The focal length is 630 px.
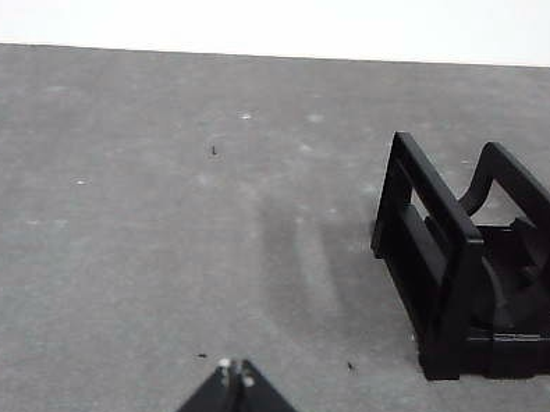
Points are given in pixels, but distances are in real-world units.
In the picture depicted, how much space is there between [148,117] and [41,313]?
0.282 metres

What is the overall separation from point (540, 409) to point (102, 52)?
1.979 ft

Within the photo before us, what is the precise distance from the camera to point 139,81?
0.650m

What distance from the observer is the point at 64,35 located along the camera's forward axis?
2.415ft

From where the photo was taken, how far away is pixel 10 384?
0.275 meters

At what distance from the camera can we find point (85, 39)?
0.740 m

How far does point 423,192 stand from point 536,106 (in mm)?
402

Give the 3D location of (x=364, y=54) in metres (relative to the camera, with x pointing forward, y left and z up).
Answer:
(0.783, -0.106, 0.180)

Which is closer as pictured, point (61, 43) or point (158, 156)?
point (158, 156)

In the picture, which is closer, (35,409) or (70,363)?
(35,409)

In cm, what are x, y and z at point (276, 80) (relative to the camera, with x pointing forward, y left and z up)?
(68.7, -0.1, 13.4)

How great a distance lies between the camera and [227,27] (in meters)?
0.751

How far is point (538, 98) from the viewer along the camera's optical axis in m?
0.698

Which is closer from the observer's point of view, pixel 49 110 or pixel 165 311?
pixel 165 311

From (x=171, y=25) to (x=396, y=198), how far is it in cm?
46.2

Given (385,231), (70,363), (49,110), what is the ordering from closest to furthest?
(70,363), (385,231), (49,110)

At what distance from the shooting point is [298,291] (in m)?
0.358

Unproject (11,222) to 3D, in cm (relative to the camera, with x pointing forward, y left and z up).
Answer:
(39.4, 16.7, -1.0)

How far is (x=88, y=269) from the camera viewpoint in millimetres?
358

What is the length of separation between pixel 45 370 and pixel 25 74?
43.9 centimetres

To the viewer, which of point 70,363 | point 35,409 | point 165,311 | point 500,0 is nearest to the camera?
point 35,409

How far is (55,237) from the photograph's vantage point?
38.4 centimetres

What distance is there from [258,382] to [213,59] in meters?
0.659
